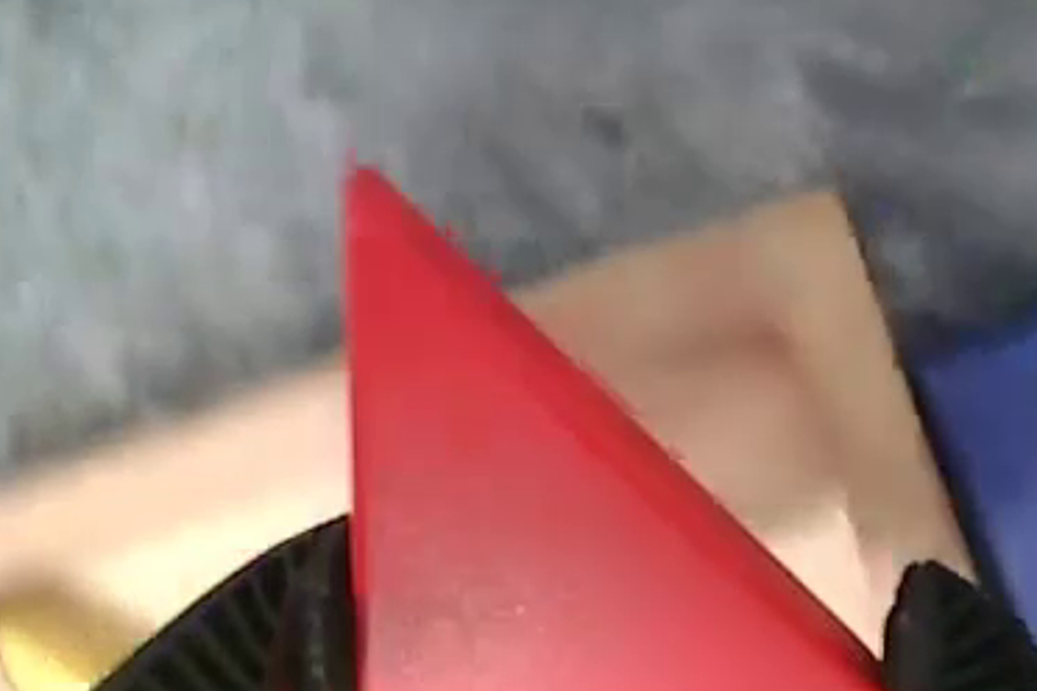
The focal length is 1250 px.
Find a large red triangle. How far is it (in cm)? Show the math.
Location: (597, 675)
Endpoints: (360, 602), (800, 586)
Span in pixels = sqrt((800 - 360)**2 + (602 - 586)**2) = 440 px
Actual span ~ 3.8 cm
Depth = focal length * actual span / span in pixels = 1250 * 3.8 / 440 = 10.8 cm
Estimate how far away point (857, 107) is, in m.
0.129
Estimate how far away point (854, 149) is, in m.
0.130
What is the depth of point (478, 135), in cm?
13.7
